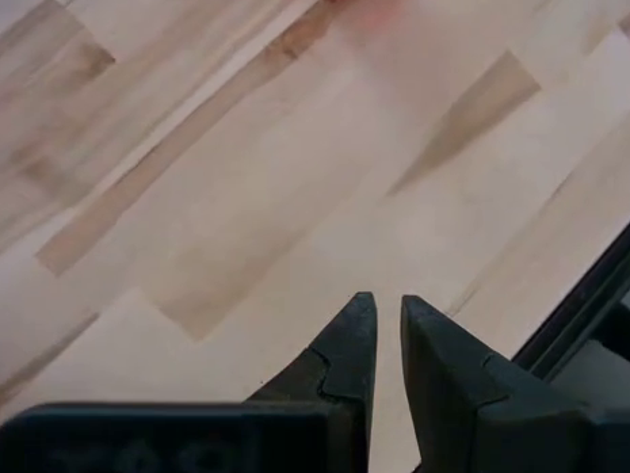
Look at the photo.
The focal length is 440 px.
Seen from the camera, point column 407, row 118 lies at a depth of 9.9 inches.
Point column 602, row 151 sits 10.3 inches from the camera.
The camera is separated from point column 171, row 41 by 9.4 inches.
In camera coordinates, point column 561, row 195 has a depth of 10.2 inches.
